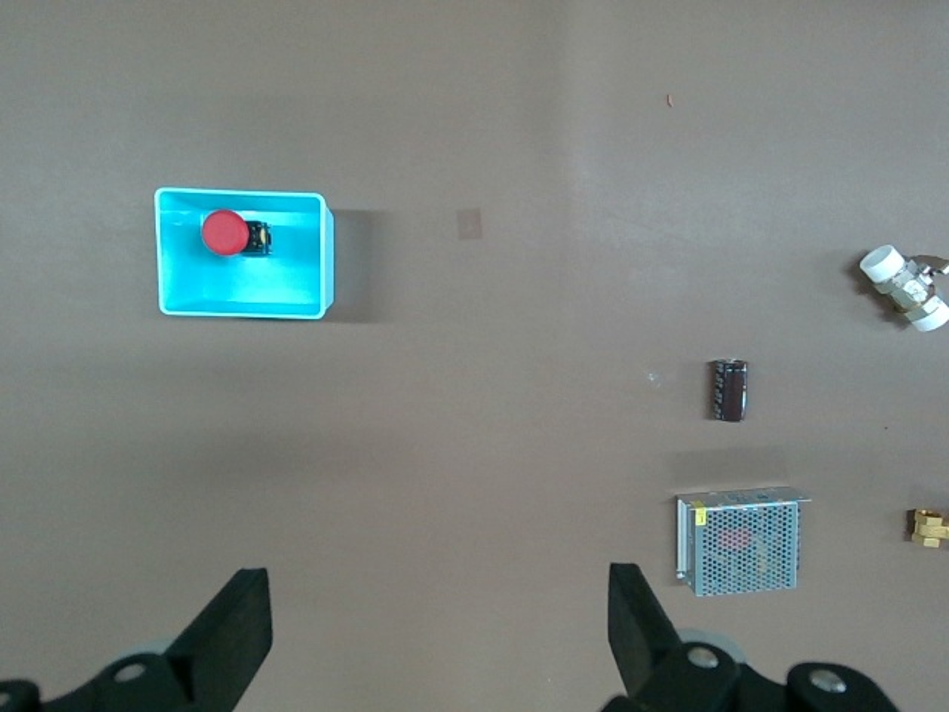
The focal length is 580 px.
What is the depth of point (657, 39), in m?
0.552
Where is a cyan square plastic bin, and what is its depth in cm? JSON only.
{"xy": [285, 282], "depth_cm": 57.0}
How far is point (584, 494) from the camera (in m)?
0.615
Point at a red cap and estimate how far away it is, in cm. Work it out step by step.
Location: (226, 233)
Opposite edges: (202, 233), (248, 233)
Span in pixels = 248 − 202 = 46 px
True span ≈ 3.9 cm
Depth = focal length × true span ÷ span in pixels = 580 × 3.9 ÷ 46 = 49.2 cm
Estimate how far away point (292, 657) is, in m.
0.626
